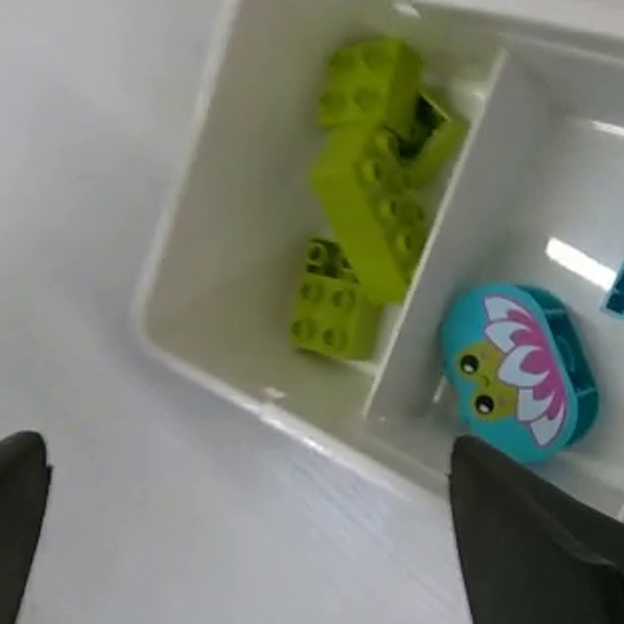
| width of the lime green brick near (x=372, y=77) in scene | 3.6 cm. |
